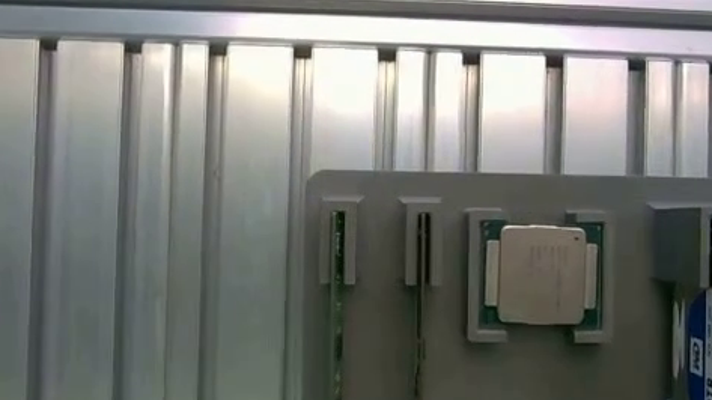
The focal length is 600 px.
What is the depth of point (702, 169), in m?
0.28
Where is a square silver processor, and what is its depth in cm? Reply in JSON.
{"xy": [539, 257], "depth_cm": 25.8}
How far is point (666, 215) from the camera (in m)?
0.26
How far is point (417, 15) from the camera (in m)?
0.29
